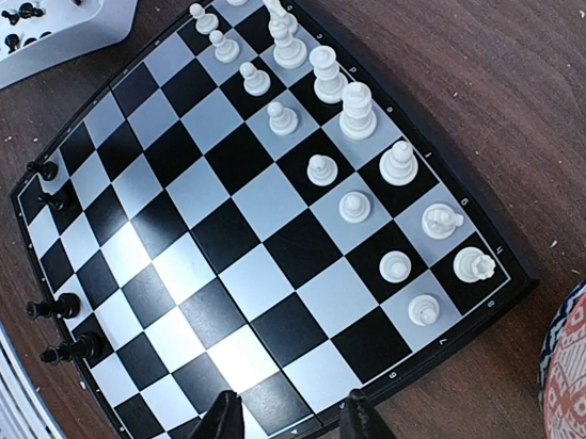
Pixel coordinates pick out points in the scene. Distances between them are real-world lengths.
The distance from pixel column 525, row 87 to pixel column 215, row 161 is 19.7 centimeters.
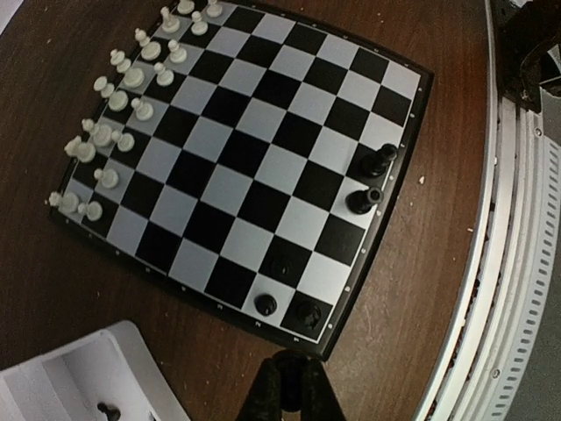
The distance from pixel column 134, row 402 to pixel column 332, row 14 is 43.3 centimeters.
